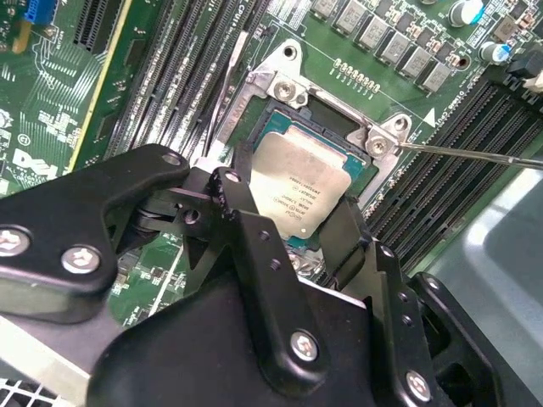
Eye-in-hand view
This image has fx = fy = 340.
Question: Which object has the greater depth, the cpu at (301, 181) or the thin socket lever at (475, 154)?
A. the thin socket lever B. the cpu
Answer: B.

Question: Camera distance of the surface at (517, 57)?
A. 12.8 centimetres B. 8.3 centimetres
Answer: A.

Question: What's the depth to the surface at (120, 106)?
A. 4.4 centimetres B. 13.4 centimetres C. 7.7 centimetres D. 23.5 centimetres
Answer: B.

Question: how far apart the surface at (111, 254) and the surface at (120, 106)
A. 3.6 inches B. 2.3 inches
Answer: A.

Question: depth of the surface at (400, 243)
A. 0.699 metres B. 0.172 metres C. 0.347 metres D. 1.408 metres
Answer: B.

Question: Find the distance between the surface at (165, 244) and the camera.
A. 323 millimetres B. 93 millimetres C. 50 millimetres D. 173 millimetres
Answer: D.

